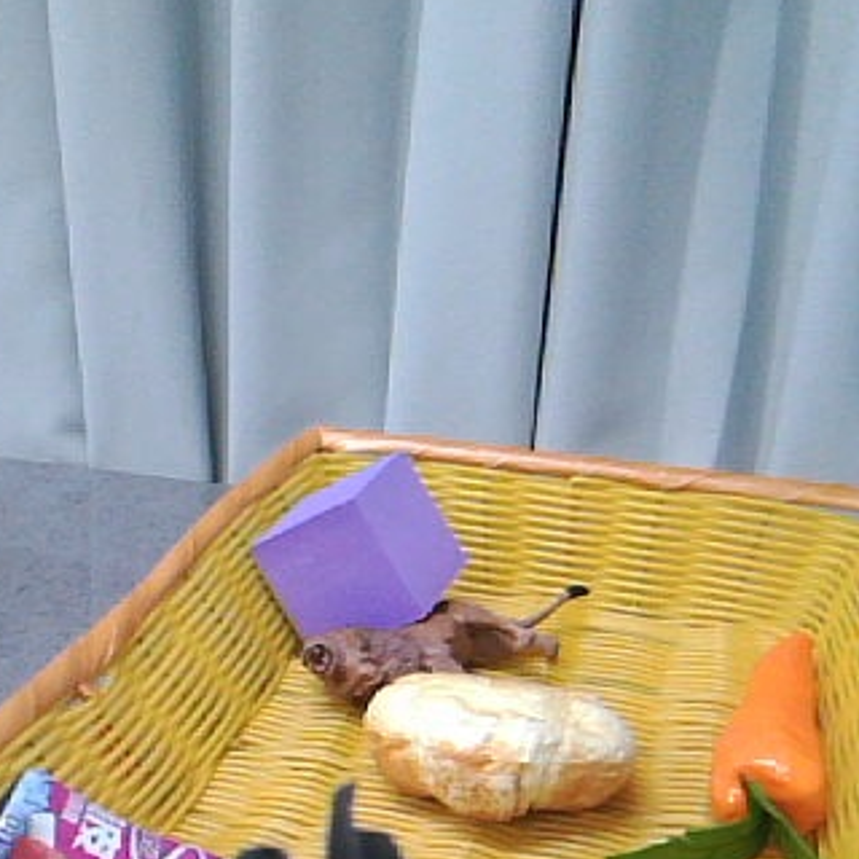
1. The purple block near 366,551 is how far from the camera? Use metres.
0.540 m
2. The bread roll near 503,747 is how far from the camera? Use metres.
0.450 m
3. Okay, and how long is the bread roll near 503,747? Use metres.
0.093 m
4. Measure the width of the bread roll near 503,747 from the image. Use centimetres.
5.0 cm
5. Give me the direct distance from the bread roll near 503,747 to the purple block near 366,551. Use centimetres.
12.1 cm
